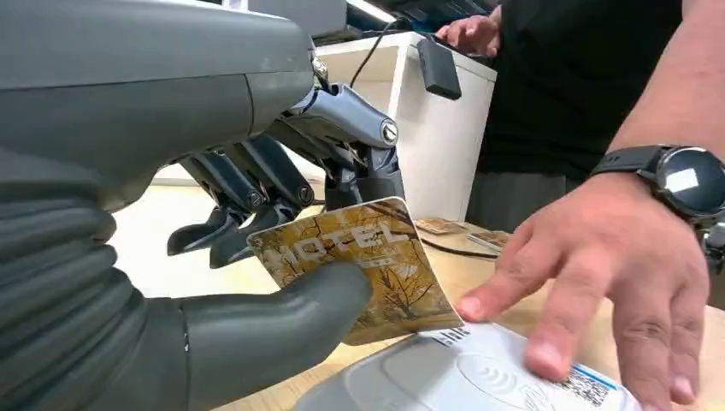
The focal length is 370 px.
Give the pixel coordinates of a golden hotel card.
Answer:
[368, 266]

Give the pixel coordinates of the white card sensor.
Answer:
[479, 377]

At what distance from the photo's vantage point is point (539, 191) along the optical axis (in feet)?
2.174
